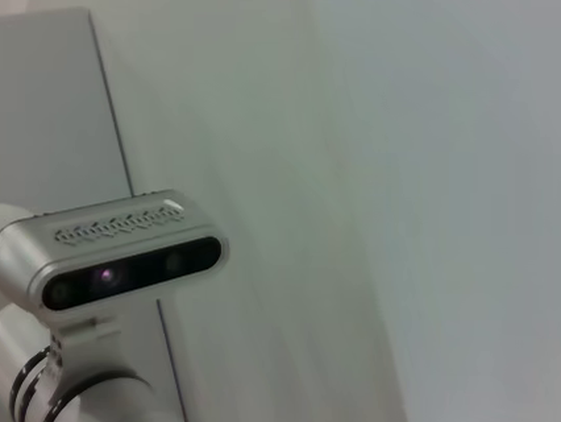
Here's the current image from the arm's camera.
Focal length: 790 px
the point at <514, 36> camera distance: 62.9 cm.
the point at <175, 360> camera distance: 188.2 cm.
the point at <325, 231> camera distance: 114.8 cm.
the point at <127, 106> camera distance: 179.4 cm.
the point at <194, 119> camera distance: 147.7 cm.
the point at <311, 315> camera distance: 124.2 cm.
